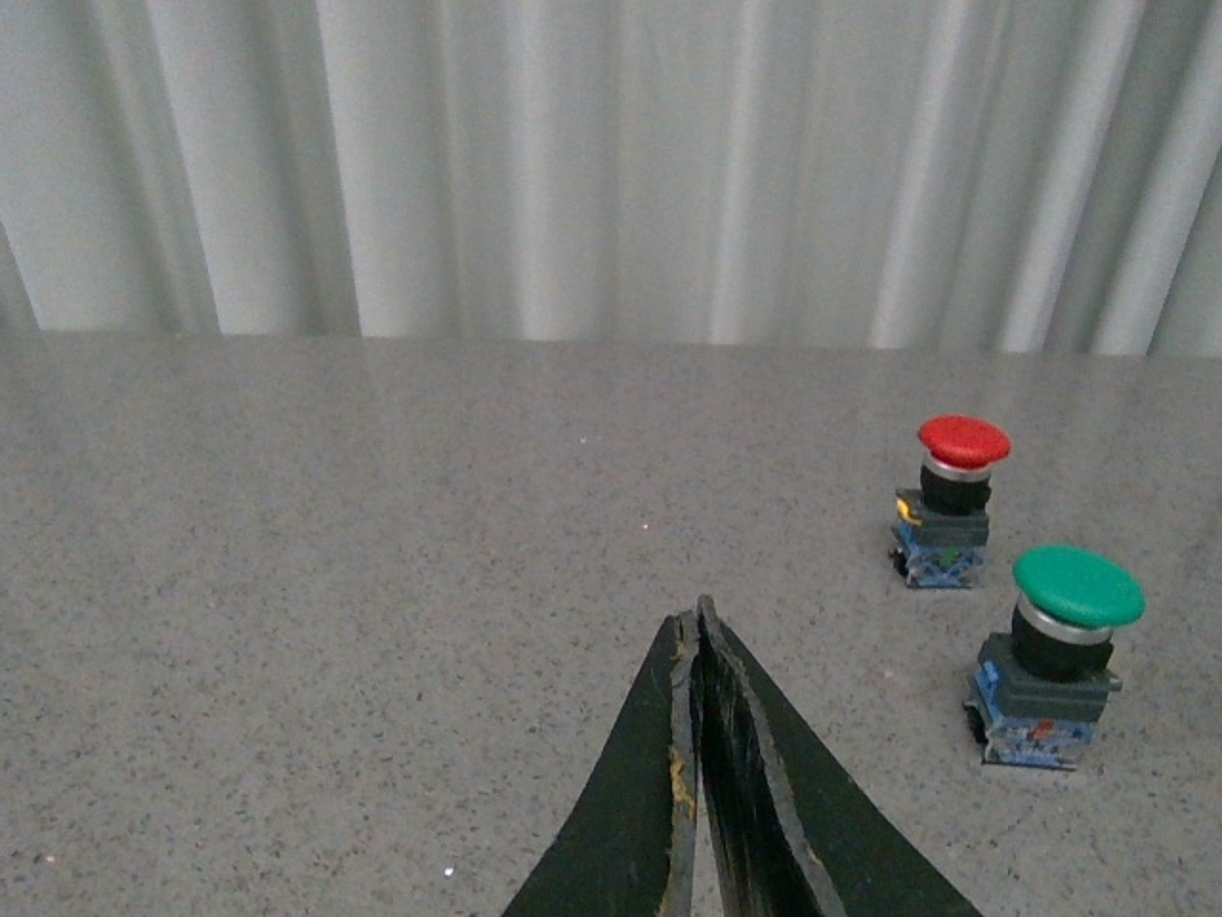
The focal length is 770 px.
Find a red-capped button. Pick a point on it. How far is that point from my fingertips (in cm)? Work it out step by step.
Where the fingertips would meet: pixel (687, 608), depth ~ 10.2 cm
Red-capped button: pixel (961, 440), depth ~ 33.3 cm
Ahead = object depth - fingertip depth = 33.3 - 10.2 = 23.1 cm
Right of the fingertips ~ 14.4 cm
Down from the fingertips ~ -3.1 cm
Straight-line distance = sqrt(ahead**2 + right**2 + down**2) = sqrt(23.1**2 + 14.4**2 + (-3.1)**2) = 27.4 cm
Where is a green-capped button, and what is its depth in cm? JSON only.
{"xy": [1072, 583], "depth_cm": 24.2}
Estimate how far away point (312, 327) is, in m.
0.708
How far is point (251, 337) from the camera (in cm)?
67.2
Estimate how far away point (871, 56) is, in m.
0.568
